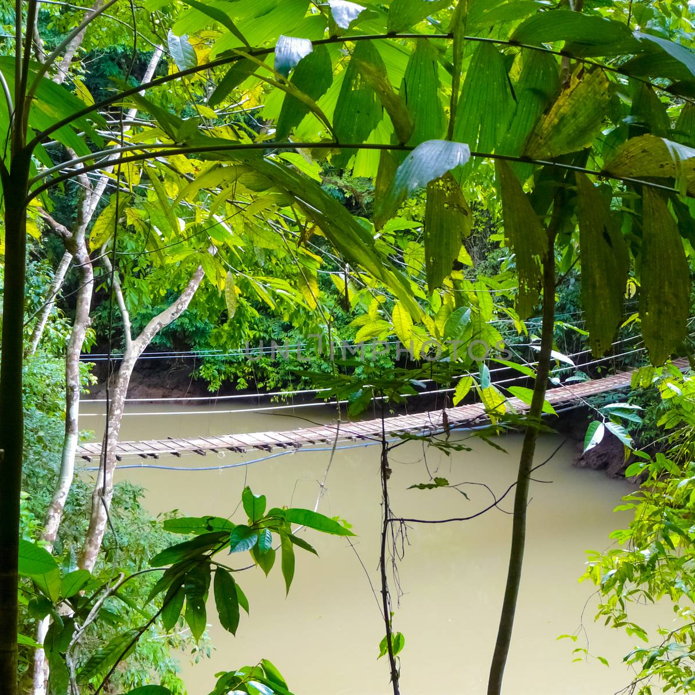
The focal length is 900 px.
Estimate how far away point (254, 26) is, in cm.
188.2
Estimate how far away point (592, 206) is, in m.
1.577
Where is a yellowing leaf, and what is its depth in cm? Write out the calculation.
Location: (571, 118)
Opposite edges: (535, 157), (607, 78)
Size in pixels = √((607 − 535)² + (157 − 78)²) = 107 px
True size ≈ 18.2 cm
Depth = focal length × true size / size in pixels = 900 × 18.2 / 107 = 153.1 cm
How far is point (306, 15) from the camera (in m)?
1.949
